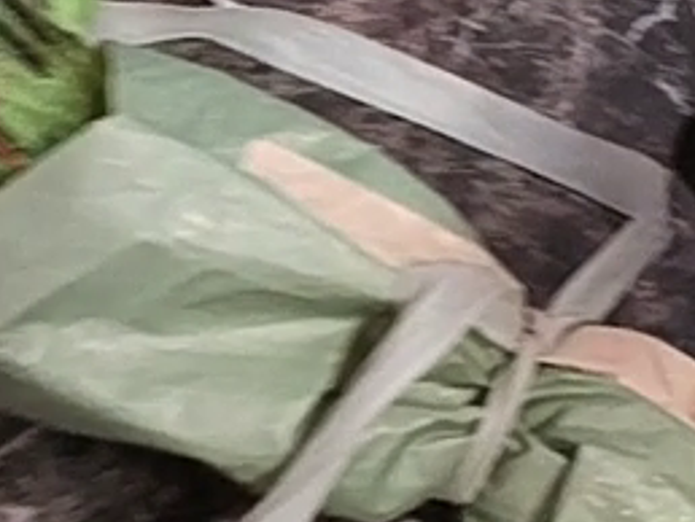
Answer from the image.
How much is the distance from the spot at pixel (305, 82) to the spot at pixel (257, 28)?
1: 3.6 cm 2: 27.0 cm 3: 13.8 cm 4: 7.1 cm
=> 1
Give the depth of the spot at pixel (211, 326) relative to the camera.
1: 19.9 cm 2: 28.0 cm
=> 1
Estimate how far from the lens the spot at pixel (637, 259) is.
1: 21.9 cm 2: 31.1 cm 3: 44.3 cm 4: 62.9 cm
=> 2
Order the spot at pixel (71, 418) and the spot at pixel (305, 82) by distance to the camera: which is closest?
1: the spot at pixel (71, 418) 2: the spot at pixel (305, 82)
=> 1
